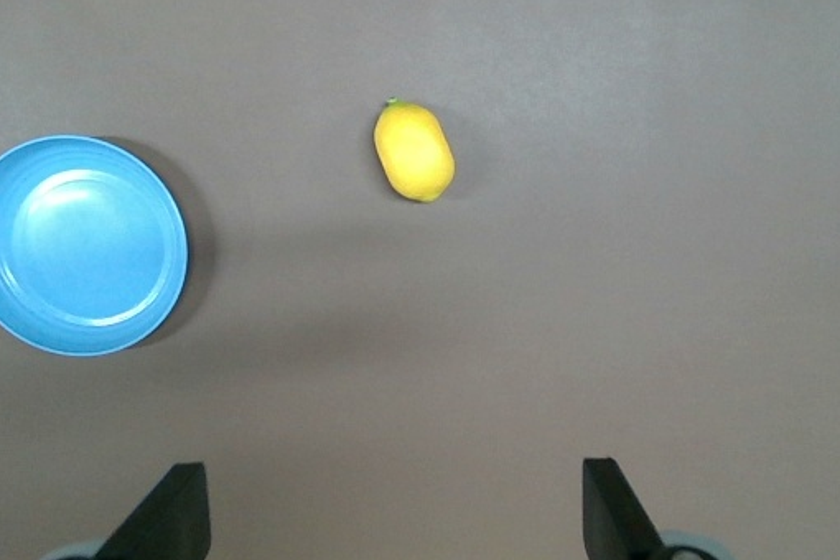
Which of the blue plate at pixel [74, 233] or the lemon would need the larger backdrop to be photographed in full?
the blue plate
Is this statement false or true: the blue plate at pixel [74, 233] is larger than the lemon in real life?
true
